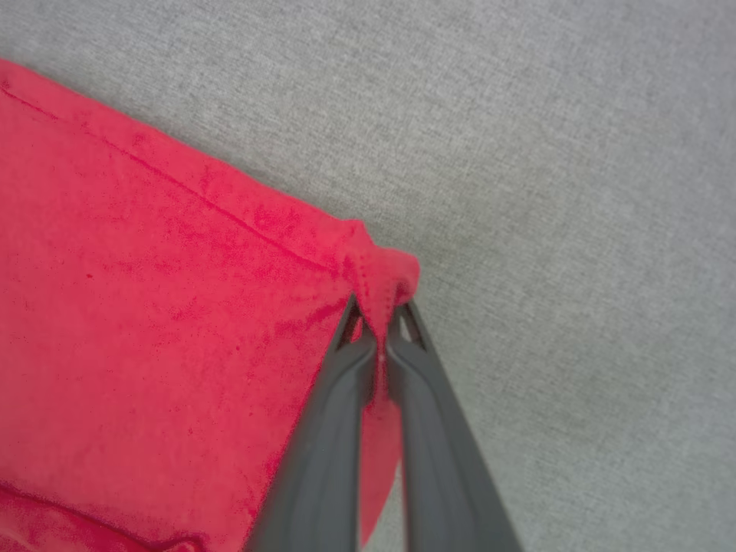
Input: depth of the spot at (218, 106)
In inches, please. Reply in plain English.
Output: The camera is separated from the spot at (218, 106) by 5.7 inches.
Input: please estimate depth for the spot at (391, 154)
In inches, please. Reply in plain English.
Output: The spot at (391, 154) appears at a camera distance of 5.9 inches.
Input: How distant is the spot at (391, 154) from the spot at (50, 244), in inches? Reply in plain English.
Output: The distance from the spot at (50, 244) to the spot at (391, 154) is 5.5 inches.
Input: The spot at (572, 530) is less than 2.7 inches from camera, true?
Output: No.
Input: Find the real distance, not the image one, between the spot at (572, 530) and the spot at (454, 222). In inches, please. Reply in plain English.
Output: Between the spot at (572, 530) and the spot at (454, 222), the distance is 5.9 inches.
